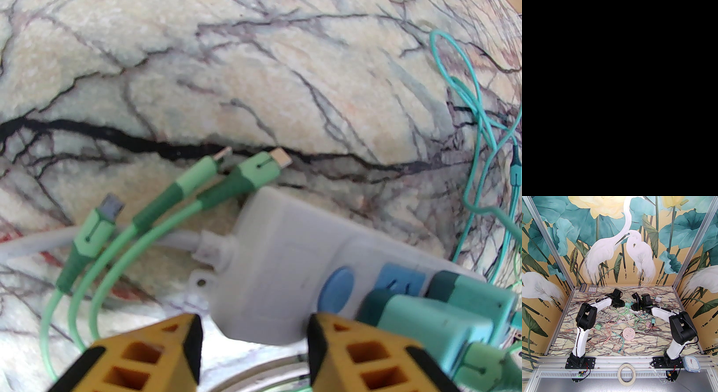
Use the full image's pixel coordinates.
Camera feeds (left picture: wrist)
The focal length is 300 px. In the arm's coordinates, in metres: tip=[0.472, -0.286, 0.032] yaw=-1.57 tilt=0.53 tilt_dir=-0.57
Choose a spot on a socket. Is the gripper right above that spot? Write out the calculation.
Socket: at (273, 263)
Spot straight below the gripper: (241, 316)
Offset right in the picture: about 0.007 m
Offset up in the picture: about 0.022 m
Picture right, in the arm's axes = (cos(yaw), sin(yaw)) = (cos(-1.57), sin(-1.57)) = (0.001, -1.000)
Picture up, in the arm's axes = (-sin(yaw), cos(yaw)) = (1.000, 0.001)
Move = offset right * picture right + offset up * picture up = 0.007 * (0.001, -1.000) + 0.022 * (1.000, 0.001) = (0.022, -0.007) m
Target = tip + move = (0.472, -0.286) + (0.022, -0.007) = (0.494, -0.293) m
Distance to move = sqrt(0.022^2 + (-0.007)^2) = 0.023 m
Lined up (within 0.02 m)? 0.023 >= 0.02, so no
